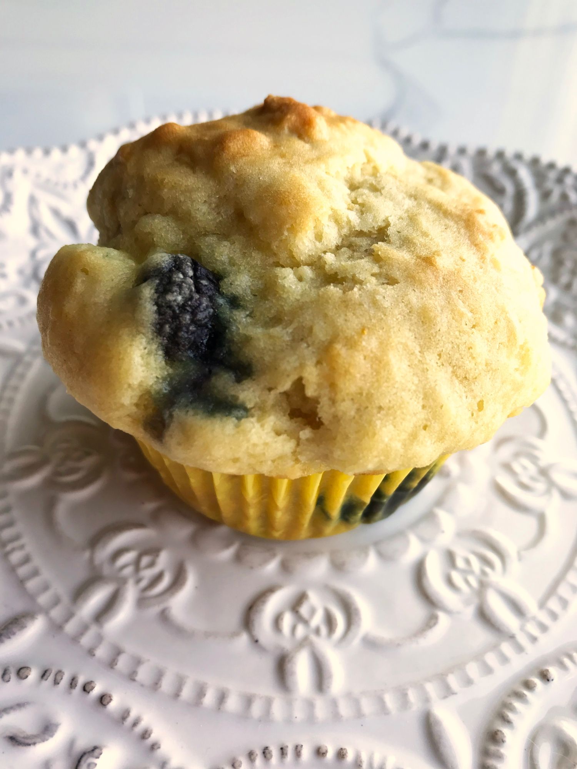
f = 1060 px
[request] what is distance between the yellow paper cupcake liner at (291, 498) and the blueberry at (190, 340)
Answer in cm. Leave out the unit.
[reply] 3.5
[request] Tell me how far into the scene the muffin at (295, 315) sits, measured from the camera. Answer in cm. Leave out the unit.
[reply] 16.0
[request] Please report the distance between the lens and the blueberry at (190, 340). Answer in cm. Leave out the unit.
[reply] 15.8
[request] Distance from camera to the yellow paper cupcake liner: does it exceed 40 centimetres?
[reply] No
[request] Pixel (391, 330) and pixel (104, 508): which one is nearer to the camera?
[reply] pixel (391, 330)
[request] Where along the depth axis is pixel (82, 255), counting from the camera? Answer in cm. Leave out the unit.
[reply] 16.8
